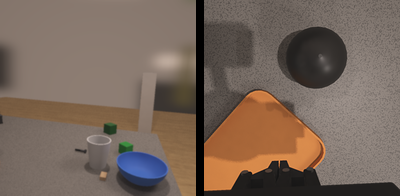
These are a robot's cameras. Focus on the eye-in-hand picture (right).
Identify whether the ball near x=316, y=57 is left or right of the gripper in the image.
right

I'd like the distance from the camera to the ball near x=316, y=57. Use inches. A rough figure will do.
6

